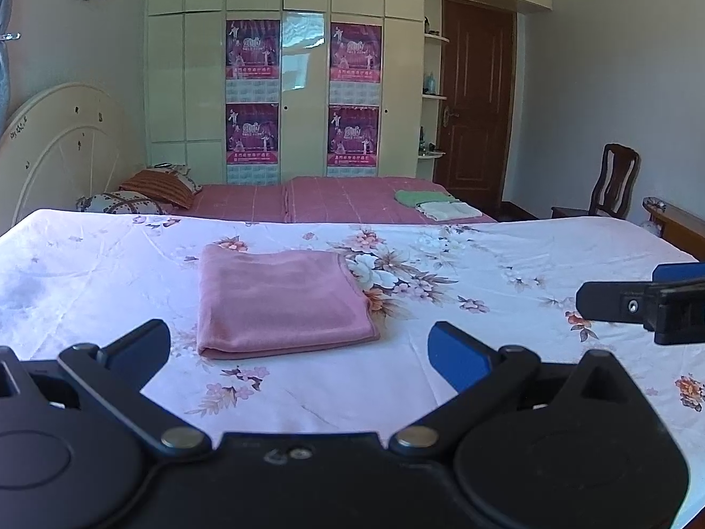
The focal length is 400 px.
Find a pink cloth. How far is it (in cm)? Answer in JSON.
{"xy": [283, 299], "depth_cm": 56.3}
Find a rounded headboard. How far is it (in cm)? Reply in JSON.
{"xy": [50, 156], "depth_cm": 129.9}
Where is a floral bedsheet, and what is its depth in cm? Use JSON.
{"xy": [499, 274], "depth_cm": 70.2}
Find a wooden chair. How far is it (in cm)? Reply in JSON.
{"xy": [616, 183], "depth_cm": 214.4}
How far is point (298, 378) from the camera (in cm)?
44.9
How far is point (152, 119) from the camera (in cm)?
264.4
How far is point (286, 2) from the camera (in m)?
2.45
